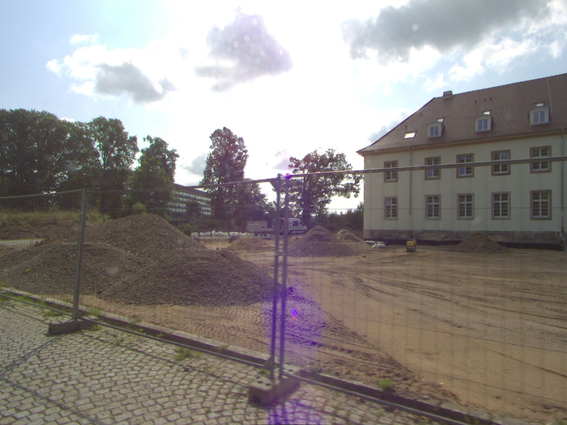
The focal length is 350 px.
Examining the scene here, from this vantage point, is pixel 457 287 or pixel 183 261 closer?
pixel 183 261

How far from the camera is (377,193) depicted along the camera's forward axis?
126 ft

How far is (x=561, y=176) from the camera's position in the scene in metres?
29.5

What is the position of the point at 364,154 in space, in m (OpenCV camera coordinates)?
(9.09, -6.25, 39.03)

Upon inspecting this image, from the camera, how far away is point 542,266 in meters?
17.3

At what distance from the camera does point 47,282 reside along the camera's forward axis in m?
9.57

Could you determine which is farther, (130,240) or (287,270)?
(287,270)

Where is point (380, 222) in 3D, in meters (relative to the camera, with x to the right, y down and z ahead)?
(10.64, 1.06, 38.10)

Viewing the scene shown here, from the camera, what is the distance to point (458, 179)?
33.9 m

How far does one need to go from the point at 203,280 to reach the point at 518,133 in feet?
107

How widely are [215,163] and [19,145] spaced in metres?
46.2

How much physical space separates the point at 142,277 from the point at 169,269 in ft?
2.33

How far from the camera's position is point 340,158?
77.4 m

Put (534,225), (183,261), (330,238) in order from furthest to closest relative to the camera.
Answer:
(534,225) > (330,238) > (183,261)

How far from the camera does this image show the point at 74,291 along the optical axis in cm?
925

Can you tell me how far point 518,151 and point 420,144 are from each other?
8517 mm

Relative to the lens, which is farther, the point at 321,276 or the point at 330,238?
the point at 330,238

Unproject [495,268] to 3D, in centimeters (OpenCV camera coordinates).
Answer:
(1015, 257, 1650)

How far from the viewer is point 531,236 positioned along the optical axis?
30464 mm

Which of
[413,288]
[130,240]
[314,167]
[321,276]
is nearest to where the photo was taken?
[413,288]

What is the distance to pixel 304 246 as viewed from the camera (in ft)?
76.9

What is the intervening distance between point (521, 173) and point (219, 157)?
5606cm

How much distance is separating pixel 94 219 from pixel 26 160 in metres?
48.3
